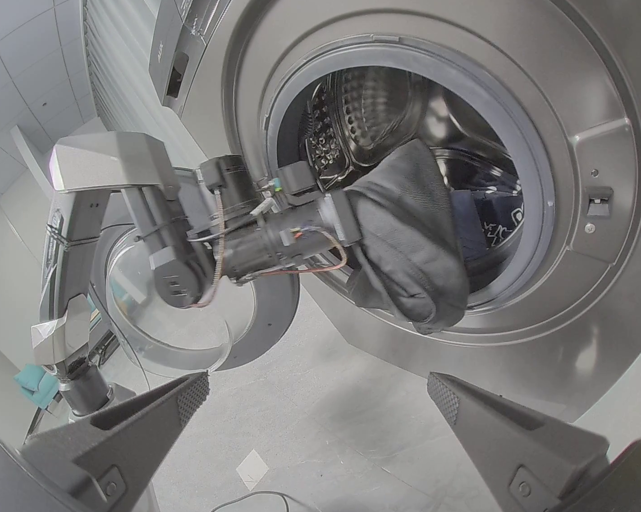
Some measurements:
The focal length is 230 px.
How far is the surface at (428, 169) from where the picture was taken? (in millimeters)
216 millimeters
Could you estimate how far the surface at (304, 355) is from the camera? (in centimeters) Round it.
75 centimeters
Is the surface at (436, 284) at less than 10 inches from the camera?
yes
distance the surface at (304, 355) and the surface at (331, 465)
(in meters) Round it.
0.37 meters
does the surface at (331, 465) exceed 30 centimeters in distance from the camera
yes
